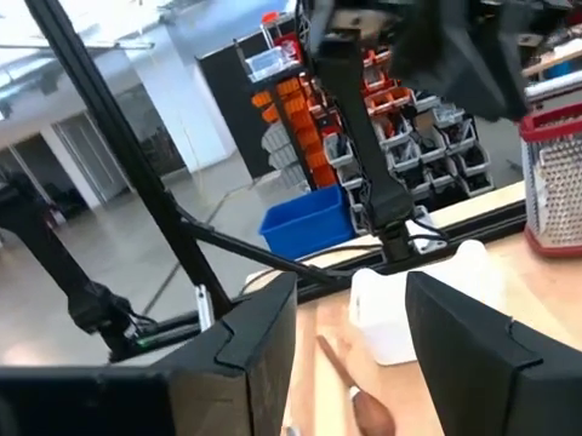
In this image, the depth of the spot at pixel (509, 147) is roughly 296 cm.
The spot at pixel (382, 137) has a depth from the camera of 217 cm.
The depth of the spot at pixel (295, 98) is 249 cm.
